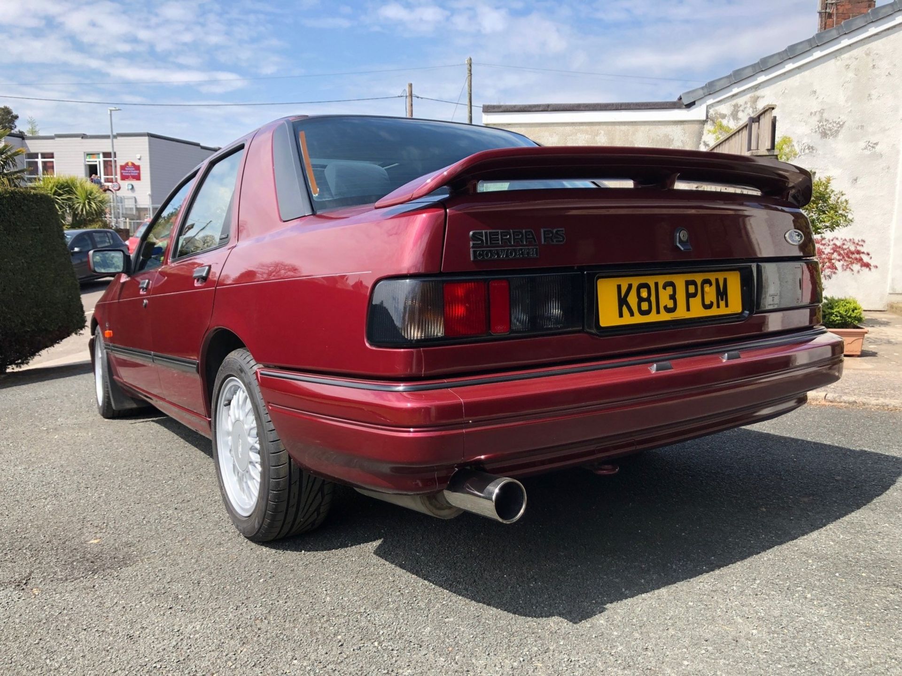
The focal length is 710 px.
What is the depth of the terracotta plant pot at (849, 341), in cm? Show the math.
Endpoints: (828, 331), (868, 331)
Real span ≈ 35.6 cm
Span in the image = 868 − 828 = 40 px
Depth = focal length × real span / span in the image = 710 × 35.6 / 40 = 631.9 cm
